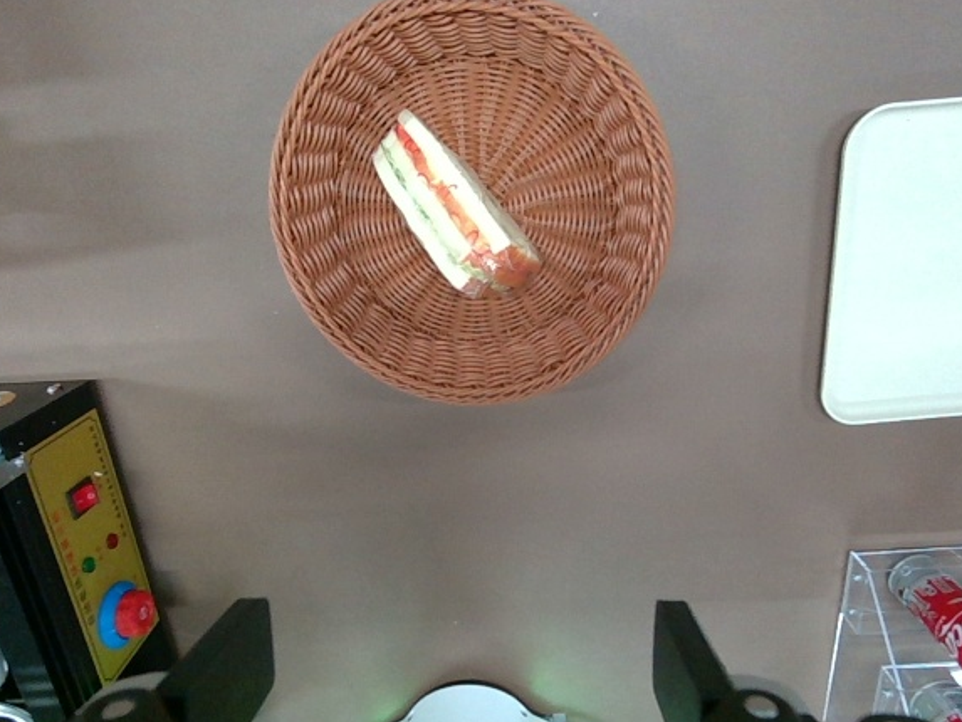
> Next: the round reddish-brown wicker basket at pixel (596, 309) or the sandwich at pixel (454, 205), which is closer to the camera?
the sandwich
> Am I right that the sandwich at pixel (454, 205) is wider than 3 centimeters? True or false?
true
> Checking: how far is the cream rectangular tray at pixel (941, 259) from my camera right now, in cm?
53.9 centimeters
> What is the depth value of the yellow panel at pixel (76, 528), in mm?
537 millimeters
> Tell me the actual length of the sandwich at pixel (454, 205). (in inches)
5.7 inches
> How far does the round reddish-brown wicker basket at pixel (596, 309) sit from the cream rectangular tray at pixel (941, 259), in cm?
29.4 centimeters
